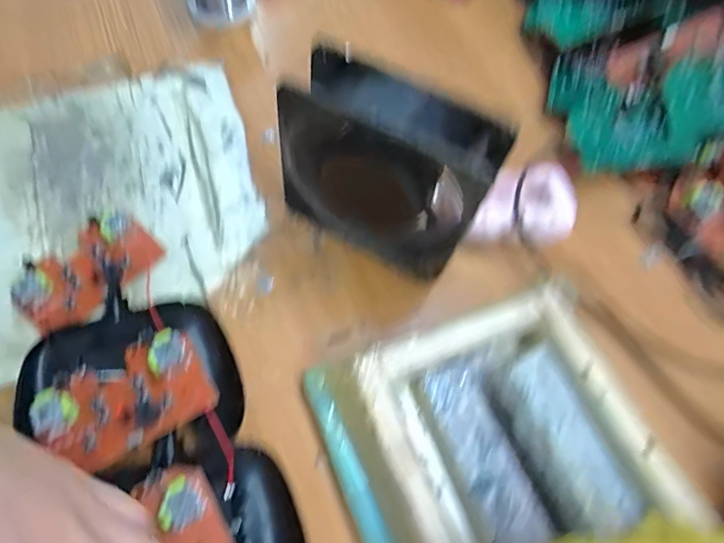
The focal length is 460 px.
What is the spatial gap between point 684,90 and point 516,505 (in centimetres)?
33.7

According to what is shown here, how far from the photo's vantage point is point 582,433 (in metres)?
0.257

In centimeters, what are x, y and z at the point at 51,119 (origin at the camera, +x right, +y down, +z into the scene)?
(-24.9, -12.1, 34.6)

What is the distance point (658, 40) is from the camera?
392 mm

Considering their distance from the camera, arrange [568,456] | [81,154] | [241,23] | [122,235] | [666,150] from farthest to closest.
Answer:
[241,23] > [666,150] > [81,154] > [122,235] > [568,456]

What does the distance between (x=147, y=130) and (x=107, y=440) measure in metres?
0.237

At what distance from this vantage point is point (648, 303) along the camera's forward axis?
345 mm

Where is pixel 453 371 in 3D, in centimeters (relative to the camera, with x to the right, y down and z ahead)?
(5.1, 5.8, 27.3)

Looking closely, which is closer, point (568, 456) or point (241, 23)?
point (568, 456)

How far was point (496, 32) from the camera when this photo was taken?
44.6 cm

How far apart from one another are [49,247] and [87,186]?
54 mm

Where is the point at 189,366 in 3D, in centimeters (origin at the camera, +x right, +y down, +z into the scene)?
(-9.9, 5.4, 25.4)

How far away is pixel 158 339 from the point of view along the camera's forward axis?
0.252 m

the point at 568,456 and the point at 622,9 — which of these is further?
the point at 622,9

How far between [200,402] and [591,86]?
1.256 feet

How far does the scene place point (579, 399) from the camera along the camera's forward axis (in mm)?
268

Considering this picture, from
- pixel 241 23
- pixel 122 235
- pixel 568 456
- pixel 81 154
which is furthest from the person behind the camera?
pixel 241 23

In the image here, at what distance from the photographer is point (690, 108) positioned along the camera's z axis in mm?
380

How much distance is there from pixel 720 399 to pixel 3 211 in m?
0.498

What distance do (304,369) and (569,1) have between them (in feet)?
1.271

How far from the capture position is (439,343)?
0.263 meters

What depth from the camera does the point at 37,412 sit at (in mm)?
224

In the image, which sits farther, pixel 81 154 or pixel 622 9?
pixel 622 9
